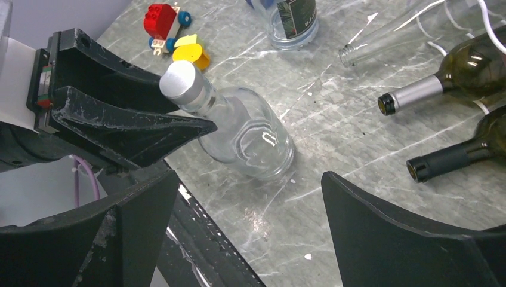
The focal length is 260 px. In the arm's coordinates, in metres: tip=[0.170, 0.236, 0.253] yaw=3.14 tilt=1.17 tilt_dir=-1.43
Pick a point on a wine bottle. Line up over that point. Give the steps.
Wine bottle: pixel (484, 147)
Going straight down, the gripper lands at: (308, 199)
Gap right in the picture ≈ 0.201 m
Gap up in the picture ≈ 0.048 m
Picture right, in the arm's axes = (cos(yaw), sin(yaw)) = (cos(3.14), sin(3.14)) = (-1.000, 0.002)
Picture up, in the arm's axes = (-sin(yaw), cos(yaw)) = (-0.002, -1.000)
Move = gap right * picture right + gap up * picture up = 0.201 * (-1.000, 0.002) + 0.048 * (-0.002, -1.000) = (-0.201, -0.048) m
New position = tip + move = (0.170, 0.236) + (-0.201, -0.048) = (-0.031, 0.188) m
Distance to move = sqrt((-0.201)^2 + (-0.048)^2) = 0.207 m
Lined up before moving (within 0.02 m)? 0.207 >= 0.02, so no
